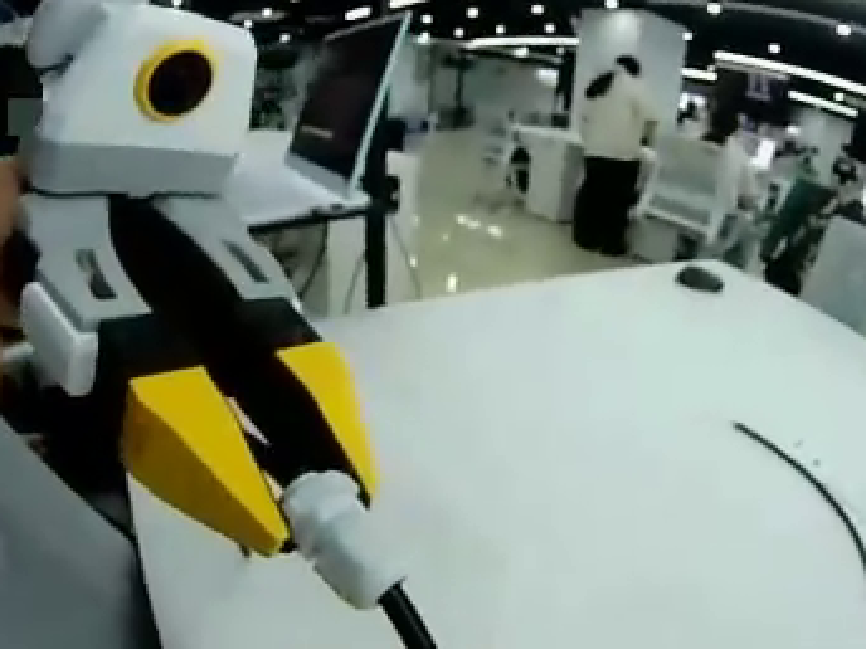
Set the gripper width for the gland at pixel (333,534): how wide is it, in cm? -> about 1.7cm
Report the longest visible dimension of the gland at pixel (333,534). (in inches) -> about 1.2in
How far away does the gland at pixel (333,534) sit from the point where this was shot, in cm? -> about 10.8cm
